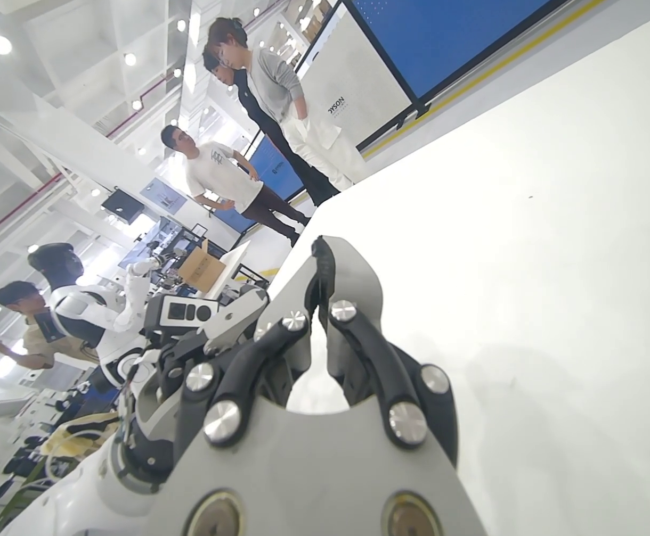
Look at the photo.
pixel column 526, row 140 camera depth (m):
0.28
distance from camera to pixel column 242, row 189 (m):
2.08
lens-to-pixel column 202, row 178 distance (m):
1.98
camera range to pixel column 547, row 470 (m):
0.14
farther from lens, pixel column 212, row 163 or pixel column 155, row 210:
pixel column 155, row 210
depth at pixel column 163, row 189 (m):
4.21
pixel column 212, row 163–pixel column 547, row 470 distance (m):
2.30
